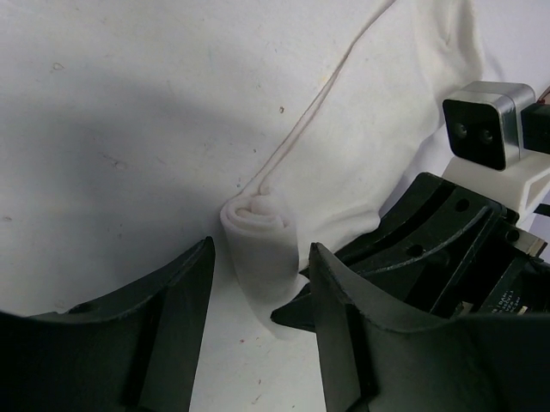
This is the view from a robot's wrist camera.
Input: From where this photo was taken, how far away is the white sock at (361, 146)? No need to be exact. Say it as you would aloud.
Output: Twenty centimetres
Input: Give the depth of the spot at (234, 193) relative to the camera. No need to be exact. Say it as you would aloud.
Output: Fifteen centimetres
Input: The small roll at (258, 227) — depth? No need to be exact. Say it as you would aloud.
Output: Fifteen centimetres
